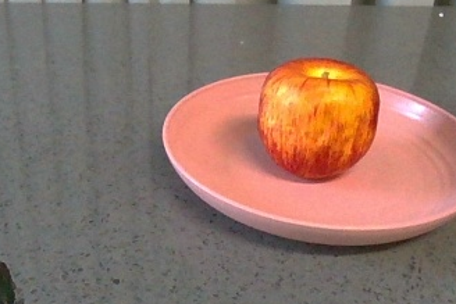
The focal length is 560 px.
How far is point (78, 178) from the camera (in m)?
0.351
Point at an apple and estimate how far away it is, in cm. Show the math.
Location: (319, 103)
Endpoints: (257, 119), (377, 119)
Size in pixels = 377 - 257 = 120 px
True size ≈ 6.8 cm
Distance from the camera = focal length · true size / size in pixels = 560 · 6.8 / 120 = 31.7 cm
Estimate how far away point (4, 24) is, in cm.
63.4
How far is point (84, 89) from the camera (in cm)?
47.7
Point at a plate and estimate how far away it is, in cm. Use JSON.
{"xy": [424, 170], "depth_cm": 34.6}
